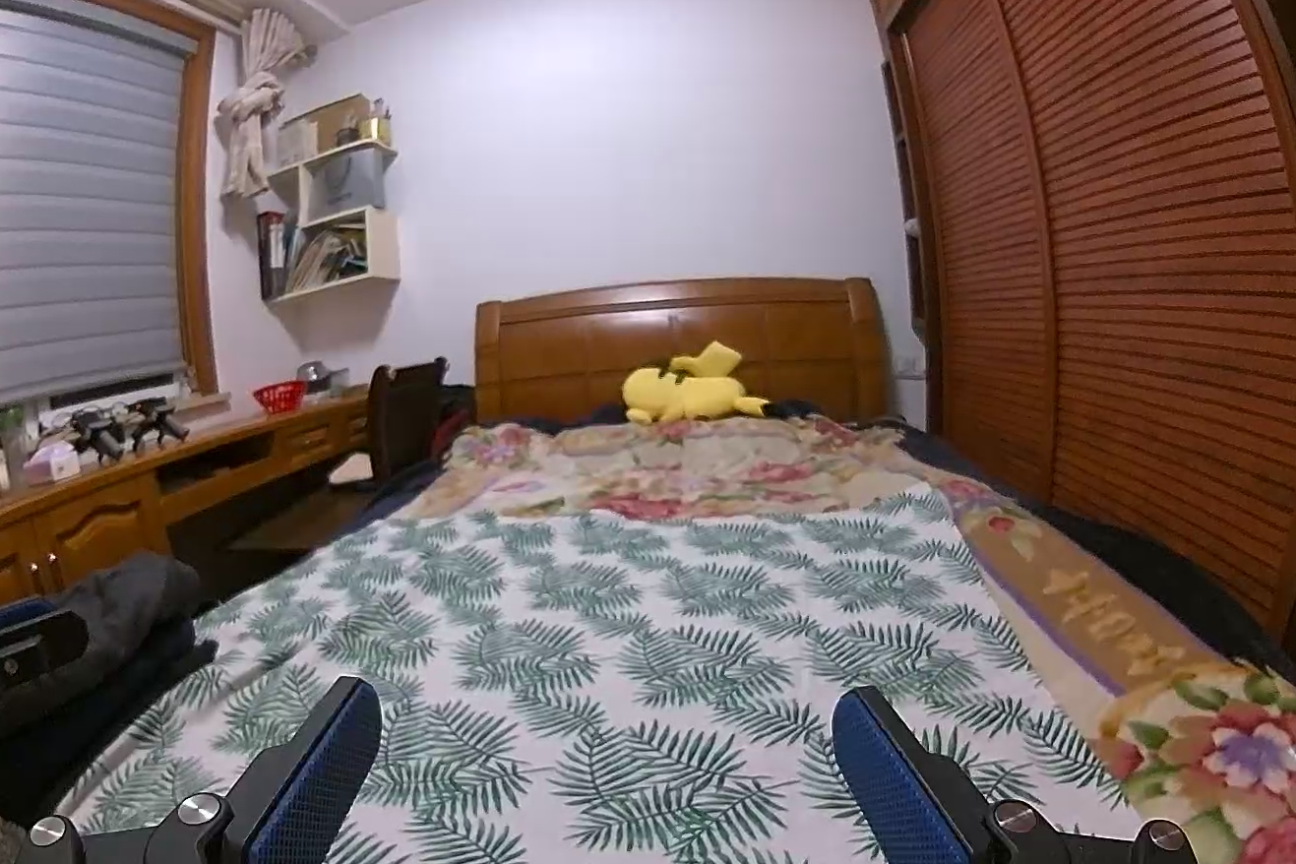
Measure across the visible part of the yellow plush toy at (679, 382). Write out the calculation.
Physical span: about 37.4 cm
Edge pixels: (621, 387), (737, 379)
Span in pixels = sqrt((737 - 621)^2 + (387 - 379)^2) = 116 px
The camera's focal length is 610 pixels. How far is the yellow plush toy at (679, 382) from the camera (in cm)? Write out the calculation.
Distance = focal length * physical span / span in pixels = 610 * 37.4 / 116 = 196.7 cm
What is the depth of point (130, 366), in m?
1.487
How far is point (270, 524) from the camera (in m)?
1.633
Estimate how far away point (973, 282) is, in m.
1.292
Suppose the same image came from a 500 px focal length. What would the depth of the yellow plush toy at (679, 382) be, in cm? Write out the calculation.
Distance = focal length * physical span / span in pixels = 500 * 37.4 / 116 = 161.2 cm
